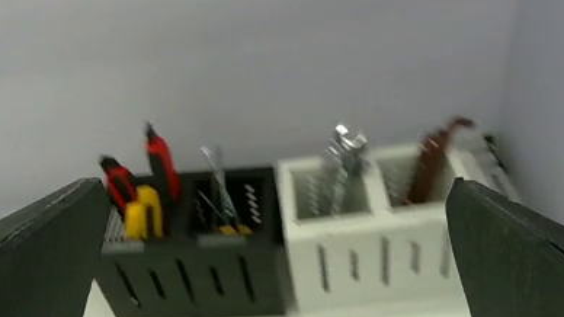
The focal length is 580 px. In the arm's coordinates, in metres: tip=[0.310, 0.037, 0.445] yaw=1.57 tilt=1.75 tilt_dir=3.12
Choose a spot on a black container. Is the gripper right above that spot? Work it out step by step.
Black container: at (198, 272)
Going straight down, the gripper lands: below the image
Gap right in the image: about -0.120 m
Gap up in the image: about 0.235 m
Image right, in the arm's axes = (cos(yaw), sin(yaw)) = (cos(1.57), sin(1.57)) = (0.001, 1.000)
Image up, in the arm's axes = (-sin(yaw), cos(yaw)) = (-1.000, 0.001)
Move = gap right * image right + gap up * image up = -0.120 * (0.001, 1.000) + 0.235 * (-1.000, 0.001) = (-0.235, -0.120) m
Goal = tip + move = (0.310, 0.037) + (-0.235, -0.120) = (0.075, -0.083) m
Length of the move = sqrt((-0.235)^2 + (-0.120)^2) = 0.264 m
Lined up (within 0.02 m)? 0.264 >= 0.02, so no
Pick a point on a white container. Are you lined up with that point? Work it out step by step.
White container: at (383, 250)
Going straight down, the gripper lands: below the image
Gap right in the image: about 0.061 m
Gap up in the image: about 0.248 m
Image right, in the arm's axes = (cos(yaw), sin(yaw)) = (cos(1.57), sin(1.57)) = (0.001, 1.000)
Image up, in the arm's axes = (-sin(yaw), cos(yaw)) = (-1.000, 0.001)
Move = gap right * image right + gap up * image up = 0.061 * (0.001, 1.000) + 0.248 * (-1.000, 0.001) = (-0.248, 0.061) m
Goal = tip + move = (0.310, 0.037) + (-0.248, 0.061) = (0.062, 0.098) m
Length of the move = sqrt((-0.248)^2 + 0.061^2) = 0.255 m
Lined up (within 0.02 m)? 0.255 >= 0.02, so no
